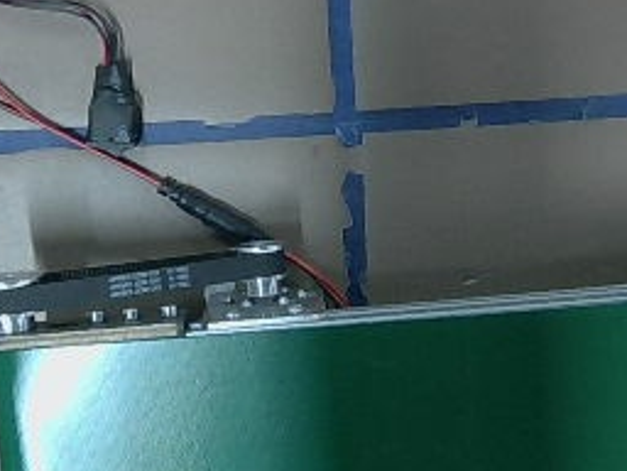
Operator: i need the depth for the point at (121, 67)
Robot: That's 490 millimeters.
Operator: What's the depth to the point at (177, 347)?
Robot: 434 millimeters.
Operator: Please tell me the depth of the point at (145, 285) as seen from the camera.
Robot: Around 452 millimeters.
